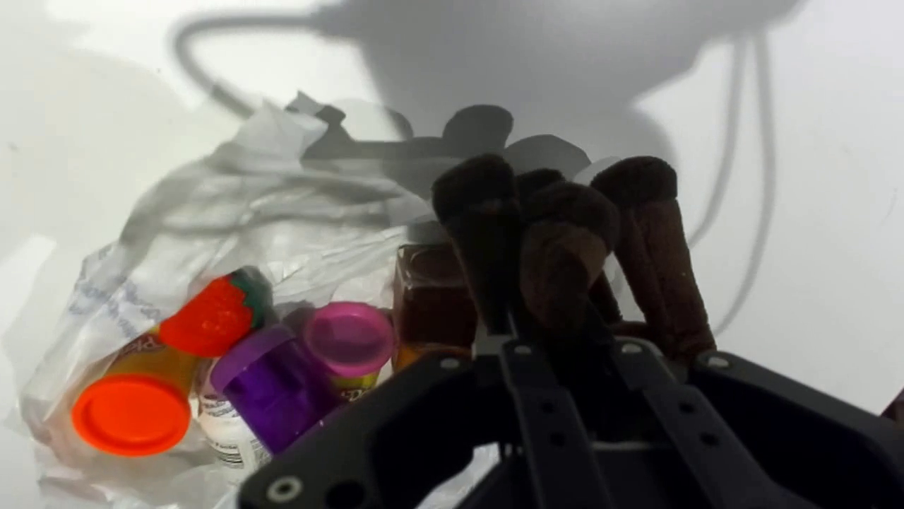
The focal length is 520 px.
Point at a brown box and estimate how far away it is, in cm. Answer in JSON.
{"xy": [430, 296], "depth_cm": 26.8}
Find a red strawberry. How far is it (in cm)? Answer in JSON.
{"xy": [214, 317], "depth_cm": 26.0}
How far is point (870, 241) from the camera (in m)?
0.370
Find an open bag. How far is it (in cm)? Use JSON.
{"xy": [262, 184], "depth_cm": 23.4}
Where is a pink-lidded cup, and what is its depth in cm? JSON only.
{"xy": [348, 339], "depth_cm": 28.6}
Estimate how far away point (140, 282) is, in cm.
23.3
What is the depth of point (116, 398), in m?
0.251
